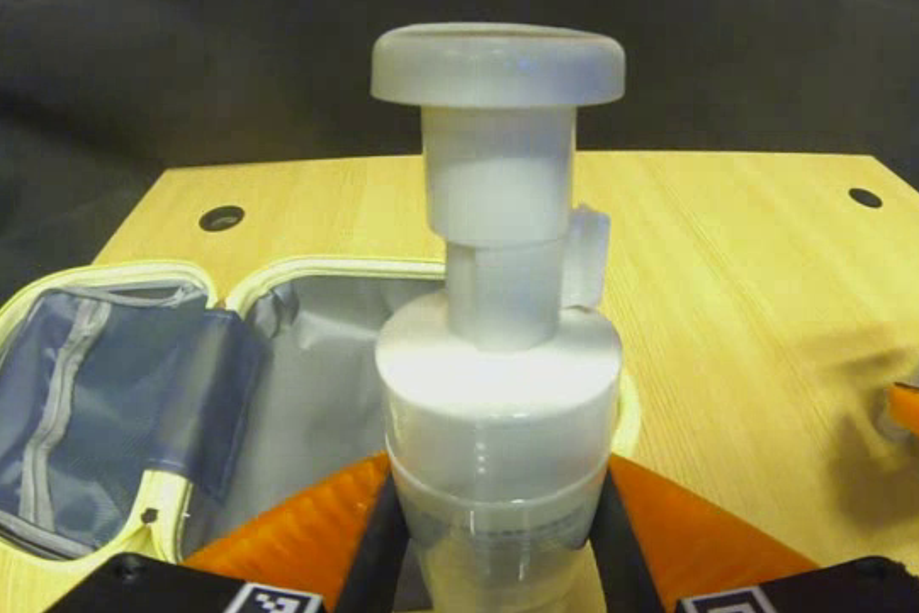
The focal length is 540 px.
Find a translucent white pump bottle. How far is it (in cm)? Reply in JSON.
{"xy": [498, 355], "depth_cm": 9.2}
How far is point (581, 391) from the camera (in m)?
0.09
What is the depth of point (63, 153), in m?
0.60
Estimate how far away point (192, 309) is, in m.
0.40
